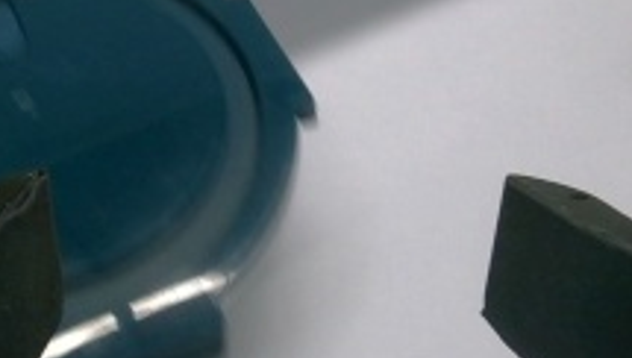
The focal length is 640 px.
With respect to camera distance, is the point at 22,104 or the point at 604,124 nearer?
the point at 22,104

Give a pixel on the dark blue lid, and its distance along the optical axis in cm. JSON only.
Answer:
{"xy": [7, 127], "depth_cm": 16.1}

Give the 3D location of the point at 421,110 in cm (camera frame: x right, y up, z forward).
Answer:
(4.4, 2.9, 28.2)

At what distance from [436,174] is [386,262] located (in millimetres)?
48

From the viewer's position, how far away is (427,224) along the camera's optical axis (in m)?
0.25

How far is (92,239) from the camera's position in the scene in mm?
151

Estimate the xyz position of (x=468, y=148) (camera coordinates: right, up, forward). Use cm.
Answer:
(6.2, 1.2, 27.4)

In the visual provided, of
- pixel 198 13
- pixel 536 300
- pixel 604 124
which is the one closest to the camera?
pixel 536 300

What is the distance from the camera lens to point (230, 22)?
0.655 ft

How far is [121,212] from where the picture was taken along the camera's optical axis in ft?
0.51

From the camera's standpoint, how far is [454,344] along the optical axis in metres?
0.22

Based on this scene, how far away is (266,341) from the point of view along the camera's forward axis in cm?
20.8

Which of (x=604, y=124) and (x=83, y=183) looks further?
(x=604, y=124)

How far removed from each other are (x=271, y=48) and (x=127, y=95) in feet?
0.16

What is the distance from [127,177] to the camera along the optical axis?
0.16m

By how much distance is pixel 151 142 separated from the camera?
169mm

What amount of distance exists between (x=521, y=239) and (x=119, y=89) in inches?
4.67

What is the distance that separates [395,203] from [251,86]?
87mm
